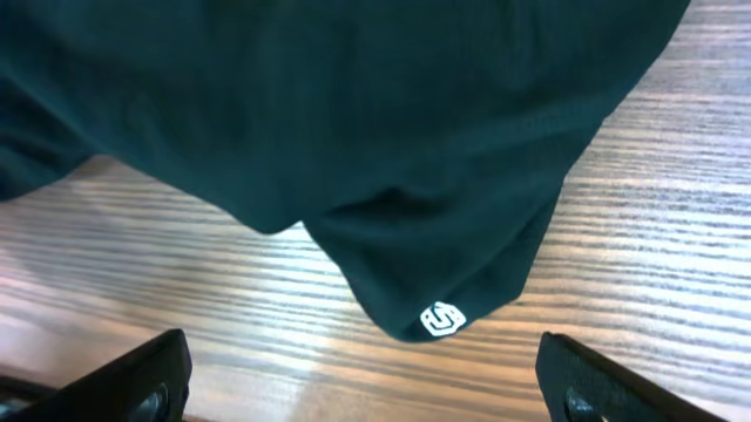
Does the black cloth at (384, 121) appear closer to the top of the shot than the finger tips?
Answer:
yes
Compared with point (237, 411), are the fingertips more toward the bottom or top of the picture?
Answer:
top
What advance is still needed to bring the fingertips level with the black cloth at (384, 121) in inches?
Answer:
around 2.5 in
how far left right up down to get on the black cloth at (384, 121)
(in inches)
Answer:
right by 0.2 in, up by 1.7 in
